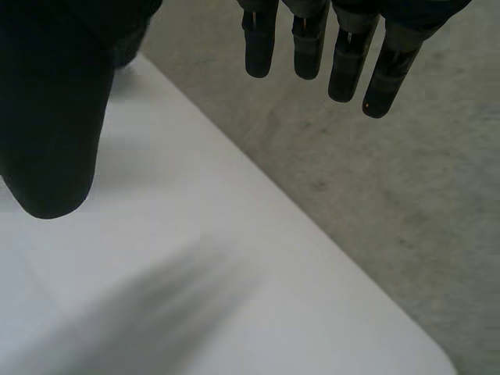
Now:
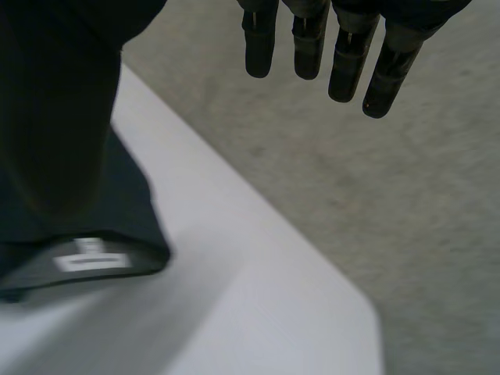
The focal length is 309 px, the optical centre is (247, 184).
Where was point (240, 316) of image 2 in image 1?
[316, 364]
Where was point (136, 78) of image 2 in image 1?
[198, 112]
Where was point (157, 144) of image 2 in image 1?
[224, 179]
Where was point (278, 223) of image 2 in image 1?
[341, 261]
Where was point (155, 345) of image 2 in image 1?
out of view
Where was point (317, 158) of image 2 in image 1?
[383, 194]
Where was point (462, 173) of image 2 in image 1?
out of view
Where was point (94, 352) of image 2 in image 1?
out of view
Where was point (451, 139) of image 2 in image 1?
out of view
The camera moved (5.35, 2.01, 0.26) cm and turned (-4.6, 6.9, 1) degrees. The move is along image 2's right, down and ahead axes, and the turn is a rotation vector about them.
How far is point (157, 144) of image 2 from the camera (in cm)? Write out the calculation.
Same point in image 1: (224, 179)
Lens distortion: small
Without the rotation = (224, 179) rotated by (4.6, -6.9, -1) degrees = (186, 155)
Shift in x = 186 - 157 = 29 px
Pixels from centre = 186 - 247 = -61 px
Depth = (focal length * move right - pixels from centre * move ahead) / shift = (309 * 5.35 - (-61) * 0.26) / 29 = (1653.15 - (-15.86)) / 29 = 1669.01 / 29 = 57.6 cm
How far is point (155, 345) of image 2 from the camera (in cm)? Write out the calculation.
Same point in image 1: out of view, so can't triangulate
Depth by eye ≈ 31.0 cm
